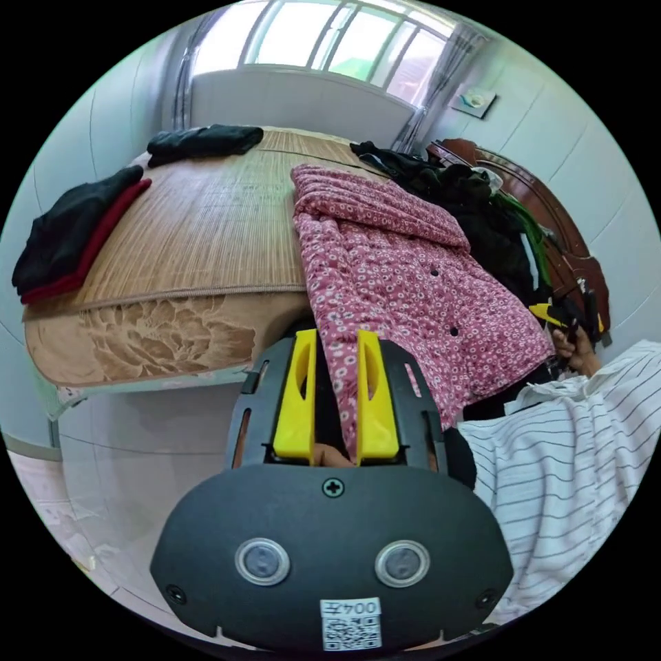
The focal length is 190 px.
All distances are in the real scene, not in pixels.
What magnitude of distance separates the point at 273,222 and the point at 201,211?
0.177 m

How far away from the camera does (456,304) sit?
1.298ft

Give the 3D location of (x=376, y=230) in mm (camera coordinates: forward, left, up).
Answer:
(411, -104, 252)

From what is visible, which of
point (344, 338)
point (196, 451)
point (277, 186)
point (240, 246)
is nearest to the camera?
point (344, 338)

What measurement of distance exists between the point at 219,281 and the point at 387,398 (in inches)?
11.99

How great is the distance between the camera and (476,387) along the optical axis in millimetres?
341

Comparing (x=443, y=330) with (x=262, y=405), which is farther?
(x=443, y=330)

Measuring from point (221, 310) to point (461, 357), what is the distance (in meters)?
0.467

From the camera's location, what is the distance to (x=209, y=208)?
33.2cm

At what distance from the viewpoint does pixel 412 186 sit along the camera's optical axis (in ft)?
2.503

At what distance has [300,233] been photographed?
0.333 m

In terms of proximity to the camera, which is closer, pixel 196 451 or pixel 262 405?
pixel 262 405

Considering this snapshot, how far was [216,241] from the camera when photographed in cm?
29.9

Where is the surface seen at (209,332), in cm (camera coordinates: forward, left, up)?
(29.7, 21.3, 0.9)

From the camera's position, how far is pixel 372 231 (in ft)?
1.320

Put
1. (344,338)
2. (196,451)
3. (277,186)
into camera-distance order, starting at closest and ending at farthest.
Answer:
(344,338), (277,186), (196,451)

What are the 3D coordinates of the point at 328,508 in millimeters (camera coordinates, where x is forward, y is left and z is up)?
(41, 1, -47)

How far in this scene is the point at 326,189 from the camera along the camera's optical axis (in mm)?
353

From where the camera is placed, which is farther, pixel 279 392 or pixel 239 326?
pixel 239 326

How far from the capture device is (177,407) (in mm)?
660

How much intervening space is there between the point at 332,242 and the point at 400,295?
6.20 inches

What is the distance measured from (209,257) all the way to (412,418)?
366mm

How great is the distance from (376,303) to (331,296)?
102 mm
